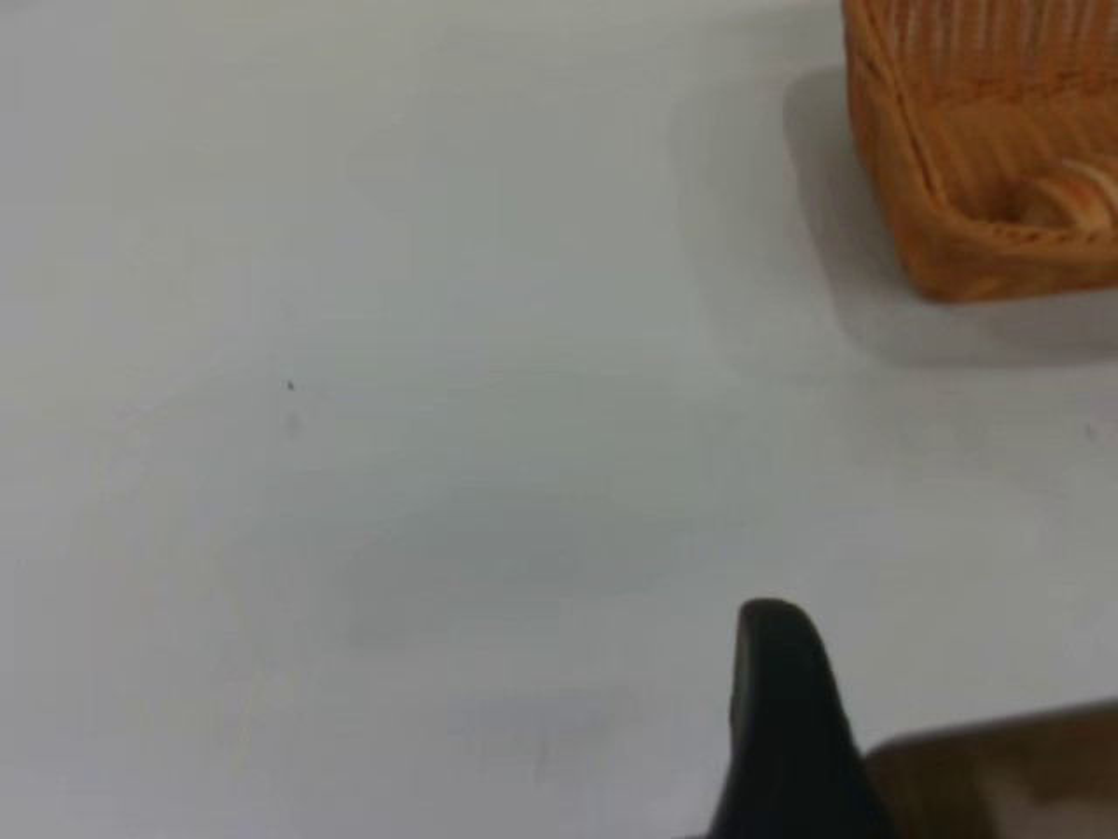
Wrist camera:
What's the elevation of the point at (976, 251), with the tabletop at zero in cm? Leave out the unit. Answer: 8.1
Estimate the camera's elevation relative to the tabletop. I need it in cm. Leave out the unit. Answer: 43.6
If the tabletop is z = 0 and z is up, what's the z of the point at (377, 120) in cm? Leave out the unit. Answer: 0.0
